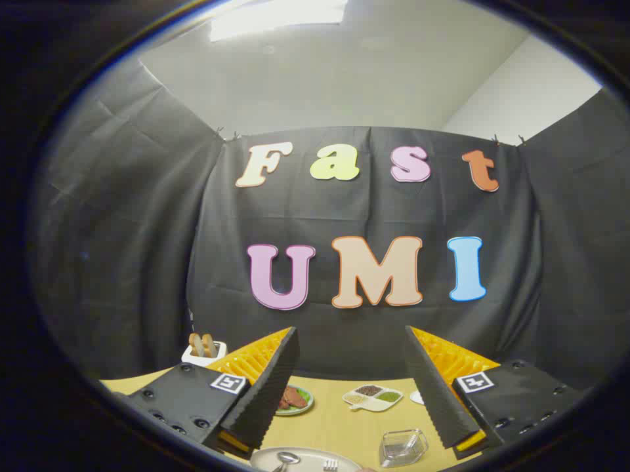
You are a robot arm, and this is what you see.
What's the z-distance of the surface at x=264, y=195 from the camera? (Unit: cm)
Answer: Somewhere near 103.4 cm.
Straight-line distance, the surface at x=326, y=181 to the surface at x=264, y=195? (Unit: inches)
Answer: It comes to 12.4 in.
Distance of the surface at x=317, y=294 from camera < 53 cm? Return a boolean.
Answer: false
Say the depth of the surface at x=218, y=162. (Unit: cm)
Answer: The surface at x=218, y=162 sits about 120.5 cm away.
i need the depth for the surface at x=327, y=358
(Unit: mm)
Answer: About 745 mm from the camera.
